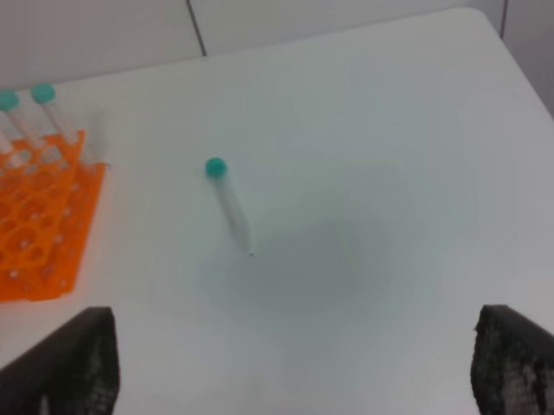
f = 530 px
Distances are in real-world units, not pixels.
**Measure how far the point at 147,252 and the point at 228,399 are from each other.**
16.6 cm

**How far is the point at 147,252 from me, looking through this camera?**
48.9 cm

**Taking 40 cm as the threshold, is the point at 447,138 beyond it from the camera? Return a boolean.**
true

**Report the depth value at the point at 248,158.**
55.1 cm

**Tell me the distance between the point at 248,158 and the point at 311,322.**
20.5 cm

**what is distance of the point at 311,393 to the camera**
37.9 cm

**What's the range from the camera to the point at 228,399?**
38.6 cm

